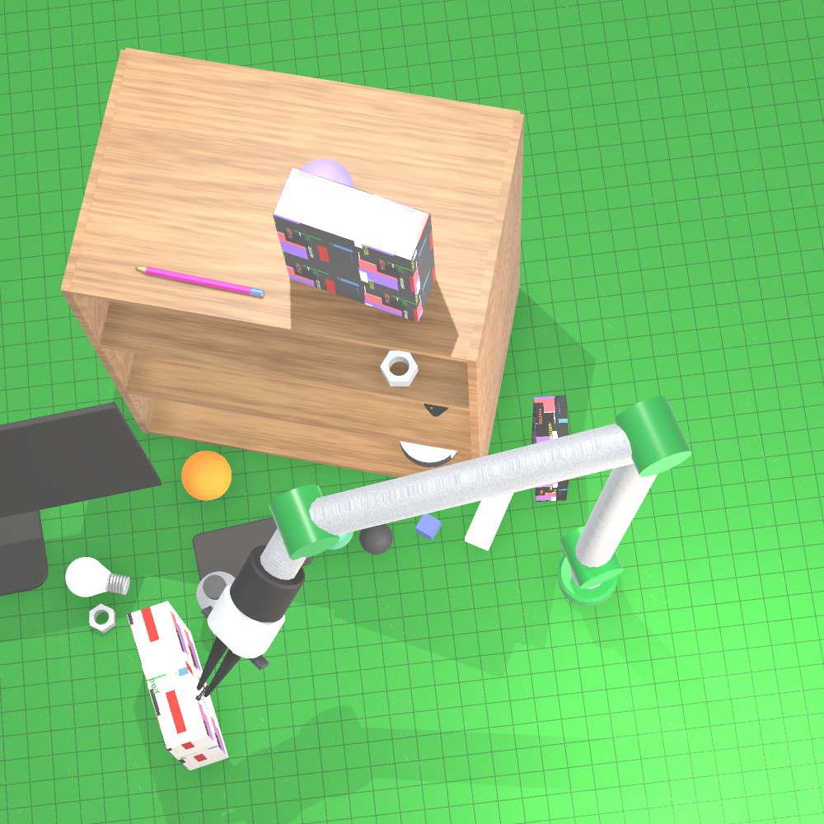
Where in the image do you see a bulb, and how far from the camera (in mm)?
(93, 578), 2868 mm

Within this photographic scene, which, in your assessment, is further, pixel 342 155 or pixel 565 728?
pixel 565 728

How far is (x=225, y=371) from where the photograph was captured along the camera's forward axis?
2783 millimetres

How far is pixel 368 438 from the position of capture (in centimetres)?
294.7

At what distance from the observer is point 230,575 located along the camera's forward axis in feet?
9.205

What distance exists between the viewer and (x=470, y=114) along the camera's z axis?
8.064ft

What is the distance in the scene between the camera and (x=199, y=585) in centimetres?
280.1

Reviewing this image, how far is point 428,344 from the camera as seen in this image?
238.2 cm

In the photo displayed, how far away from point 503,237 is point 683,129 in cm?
68.5

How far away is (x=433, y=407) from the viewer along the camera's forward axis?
2.758m

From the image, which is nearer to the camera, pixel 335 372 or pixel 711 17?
pixel 335 372

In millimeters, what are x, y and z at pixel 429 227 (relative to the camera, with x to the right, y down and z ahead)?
(18, -192, 2242)

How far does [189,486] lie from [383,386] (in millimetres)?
442

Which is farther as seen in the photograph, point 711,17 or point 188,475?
point 711,17

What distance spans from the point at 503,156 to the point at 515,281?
45.6 centimetres

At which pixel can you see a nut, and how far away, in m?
(96, 612), 2.891 m

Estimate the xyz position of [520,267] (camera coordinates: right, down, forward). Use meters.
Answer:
(0.152, -0.202, 3.020)

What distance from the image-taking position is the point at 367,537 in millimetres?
2875

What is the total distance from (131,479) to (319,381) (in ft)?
1.190
